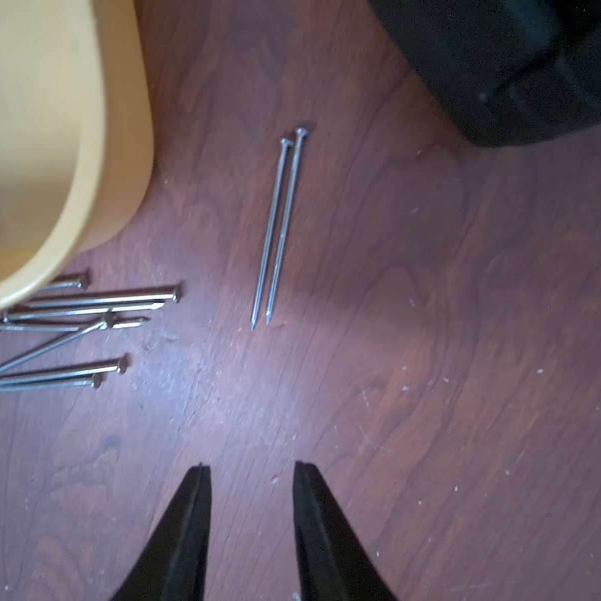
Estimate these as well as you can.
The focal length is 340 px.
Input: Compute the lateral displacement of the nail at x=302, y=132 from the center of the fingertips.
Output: right: 0.7 inches
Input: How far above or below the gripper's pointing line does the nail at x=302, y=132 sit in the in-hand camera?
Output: up: 3.2 inches
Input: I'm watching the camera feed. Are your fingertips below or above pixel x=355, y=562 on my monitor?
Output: above
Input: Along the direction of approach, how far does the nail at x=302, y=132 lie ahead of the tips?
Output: 3.3 inches
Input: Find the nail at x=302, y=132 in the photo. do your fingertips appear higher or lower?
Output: lower
